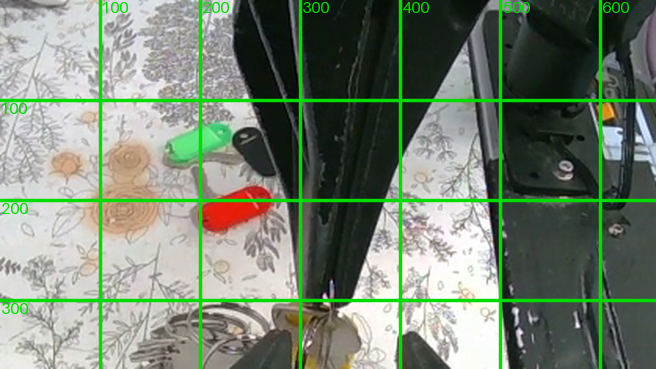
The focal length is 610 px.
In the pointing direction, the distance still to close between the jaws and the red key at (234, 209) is 19 centimeters.
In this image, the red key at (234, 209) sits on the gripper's left.
